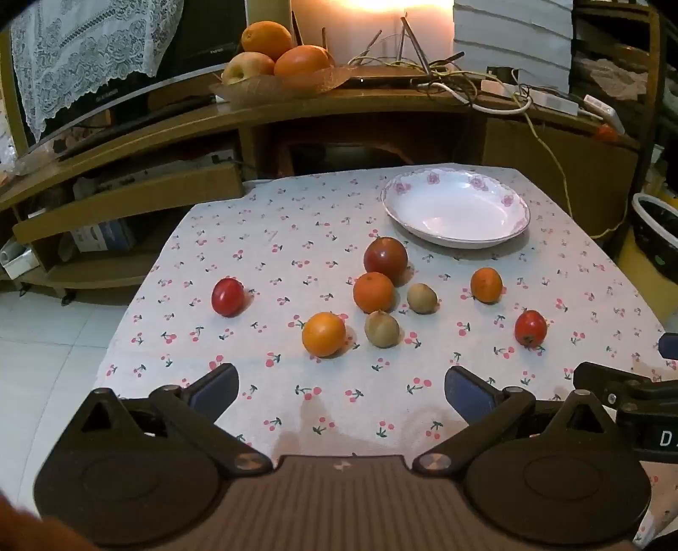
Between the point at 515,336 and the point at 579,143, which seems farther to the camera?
the point at 579,143

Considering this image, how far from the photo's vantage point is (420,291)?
0.858ft

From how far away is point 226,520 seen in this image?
0.041 m

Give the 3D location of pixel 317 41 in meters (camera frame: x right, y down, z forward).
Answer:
(-0.060, -0.647, 0.619)

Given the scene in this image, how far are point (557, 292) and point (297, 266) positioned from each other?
0.275 metres

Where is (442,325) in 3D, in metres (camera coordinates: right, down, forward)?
(0.086, 0.027, 0.259)

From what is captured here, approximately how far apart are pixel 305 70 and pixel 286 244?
0.263 metres

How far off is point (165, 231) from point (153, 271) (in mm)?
412

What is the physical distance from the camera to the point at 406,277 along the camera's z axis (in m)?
0.306

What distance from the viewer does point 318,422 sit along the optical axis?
0.666 feet

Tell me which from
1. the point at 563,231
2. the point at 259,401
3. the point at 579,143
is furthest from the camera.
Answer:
the point at 579,143

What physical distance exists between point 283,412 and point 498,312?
7.92 inches

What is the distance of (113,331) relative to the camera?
0.623m

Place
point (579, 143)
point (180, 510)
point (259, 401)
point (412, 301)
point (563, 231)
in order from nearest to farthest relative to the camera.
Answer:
point (180, 510)
point (259, 401)
point (412, 301)
point (563, 231)
point (579, 143)

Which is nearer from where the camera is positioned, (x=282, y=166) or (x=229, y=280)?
(x=229, y=280)

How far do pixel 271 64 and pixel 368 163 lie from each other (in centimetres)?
25.7

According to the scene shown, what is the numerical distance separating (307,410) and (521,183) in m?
0.485

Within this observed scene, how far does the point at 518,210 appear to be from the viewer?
13.23 inches

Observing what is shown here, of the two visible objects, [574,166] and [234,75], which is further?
[574,166]

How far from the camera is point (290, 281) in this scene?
0.313 metres

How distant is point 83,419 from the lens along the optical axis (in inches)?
2.42

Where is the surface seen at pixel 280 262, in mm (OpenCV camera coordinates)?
(-66, -33, 337)

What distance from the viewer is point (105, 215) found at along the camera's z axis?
0.476 meters
